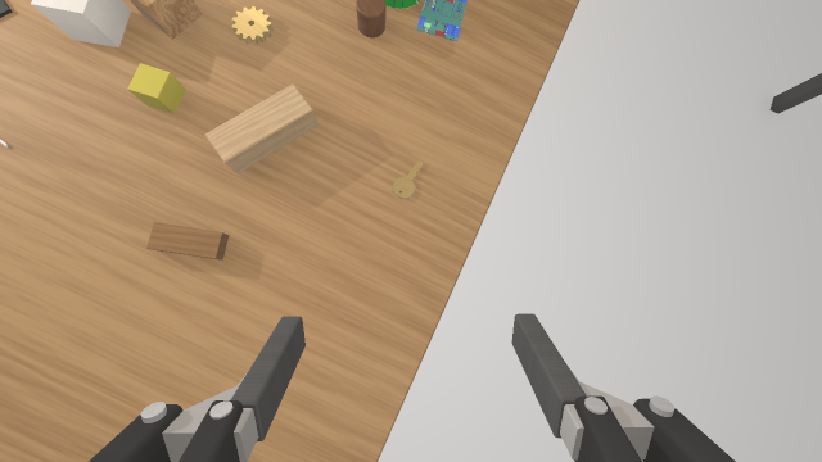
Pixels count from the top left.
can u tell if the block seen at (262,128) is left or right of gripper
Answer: Left.
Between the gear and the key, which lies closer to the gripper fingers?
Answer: The key.
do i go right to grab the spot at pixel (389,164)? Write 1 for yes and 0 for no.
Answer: 0
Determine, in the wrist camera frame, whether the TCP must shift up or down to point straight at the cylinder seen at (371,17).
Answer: Up.
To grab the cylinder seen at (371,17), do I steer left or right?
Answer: Left.
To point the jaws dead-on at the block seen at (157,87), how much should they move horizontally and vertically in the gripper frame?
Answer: 0.260 meters left and 0.096 meters up.
